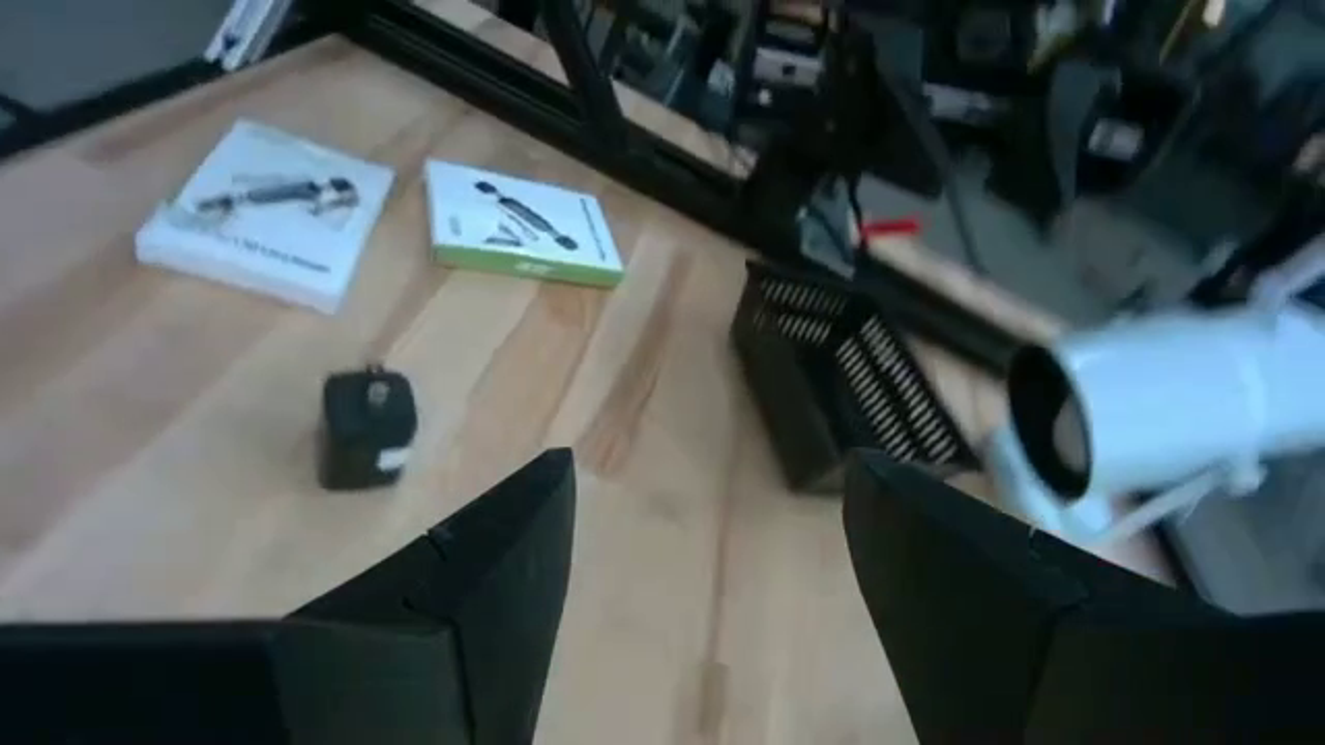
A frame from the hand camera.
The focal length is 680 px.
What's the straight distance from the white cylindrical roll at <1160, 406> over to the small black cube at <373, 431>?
Roughly 41.0 centimetres in a straight line.
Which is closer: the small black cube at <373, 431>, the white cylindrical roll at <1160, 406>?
The nearer one is the small black cube.
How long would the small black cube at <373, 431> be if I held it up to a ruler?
It's about 4.8 centimetres long.
